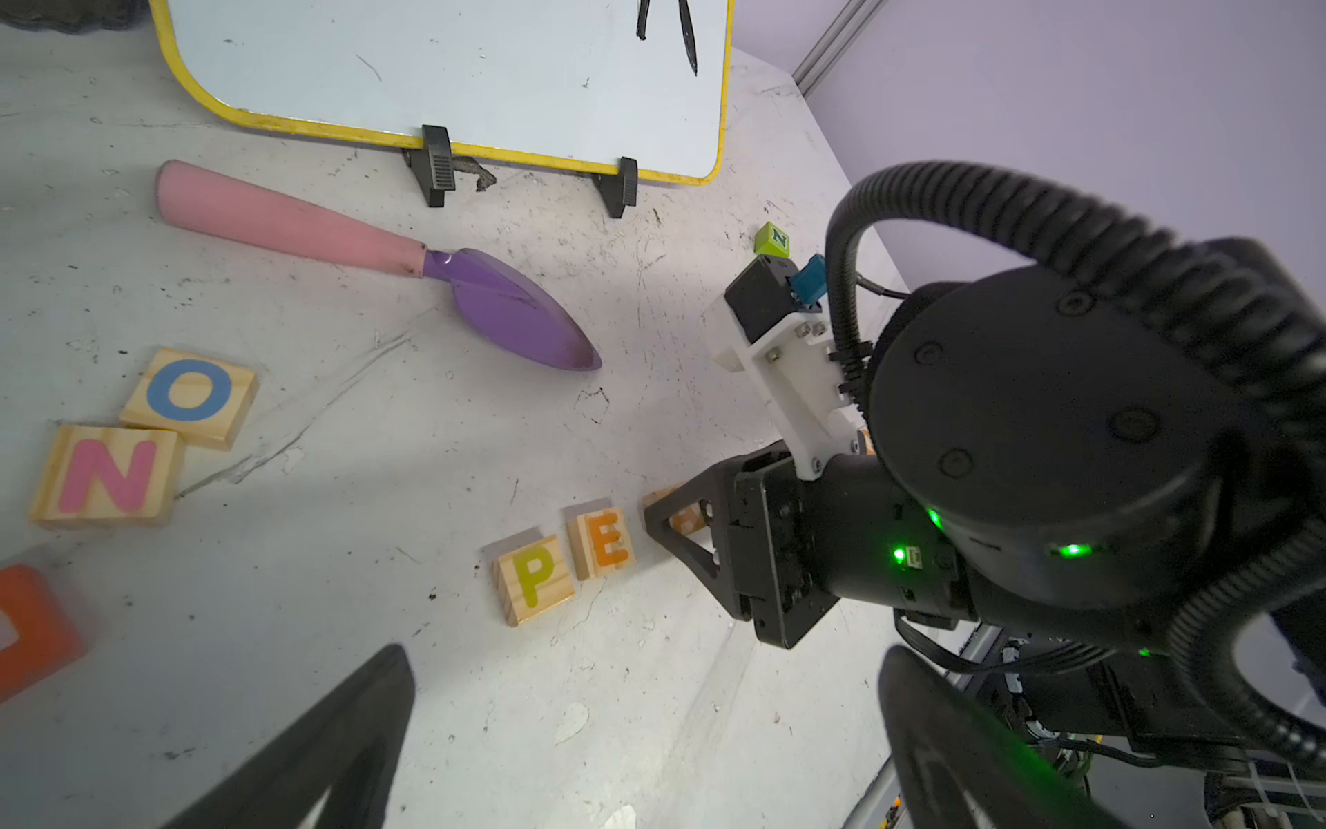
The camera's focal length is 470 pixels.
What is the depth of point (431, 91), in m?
0.26
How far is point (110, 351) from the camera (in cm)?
17.8
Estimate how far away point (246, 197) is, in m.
0.20
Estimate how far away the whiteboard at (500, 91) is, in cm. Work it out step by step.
Actual size ≈ 34.0 cm
Opposite edges: (190, 91), (724, 91)
Size in pixels = 724 - 190 = 534 px
Distance from the camera = focal length × actual size / size in pixels = 470 × 34.0 / 534 = 29.9 cm
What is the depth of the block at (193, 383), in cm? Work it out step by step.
Actual size ≈ 2.9 cm
Opposite edges: (179, 432), (202, 357)
Size in pixels = √((202 - 179)² + (432 - 357)²) = 78 px
Distance from the camera = focal length × actual size / size in pixels = 470 × 2.9 / 78 = 17.5 cm
